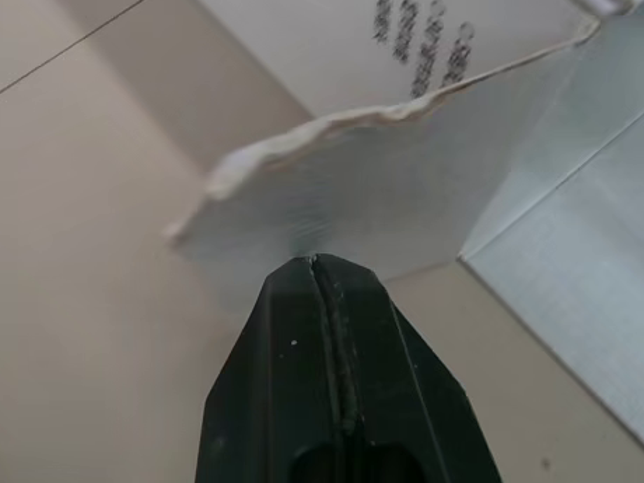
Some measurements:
- Please verify whether the lens is less than 3 inches from point <471, 410>. Write 1 for yes and 0 for no.
- 1
- What's the as-the-crow-flies distance from point <518, 319> to point <615, 126>?
- 2.6 inches
- Can you tell how far point <361, 312> is from the camera?
- 2.9 inches
- If I'm looking through this camera, how far away is point <615, 126>?
- 6.4 inches
- Along the viewing direction, how far away is point <259, 226>?
- 3.4 inches
- Point <518, 319> — depth?
- 5.6 inches
- Which is nearest the camera out of point <395, 55> and point <630, 270>?
- Point <395, 55>
